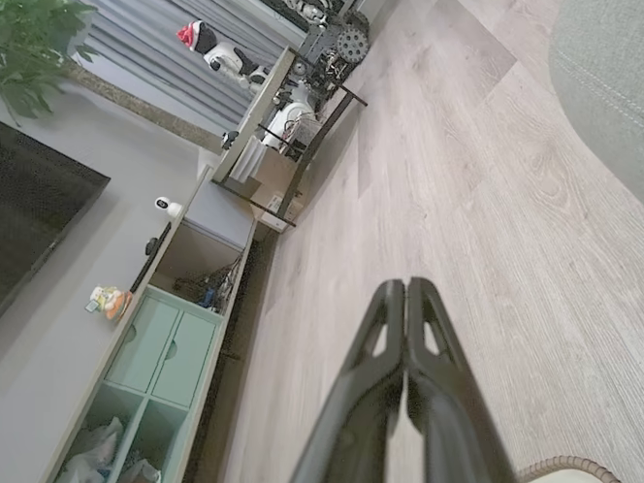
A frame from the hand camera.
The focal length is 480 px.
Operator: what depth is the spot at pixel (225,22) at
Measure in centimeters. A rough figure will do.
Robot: ~373 cm
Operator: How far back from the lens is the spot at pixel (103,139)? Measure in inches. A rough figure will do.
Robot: ~120 in
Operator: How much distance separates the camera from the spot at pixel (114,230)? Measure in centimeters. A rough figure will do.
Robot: ~264 cm
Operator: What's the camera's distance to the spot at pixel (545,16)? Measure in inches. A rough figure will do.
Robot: ~47 in
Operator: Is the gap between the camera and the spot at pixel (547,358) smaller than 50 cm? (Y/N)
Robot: N
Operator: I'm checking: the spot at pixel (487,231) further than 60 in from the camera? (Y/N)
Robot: N
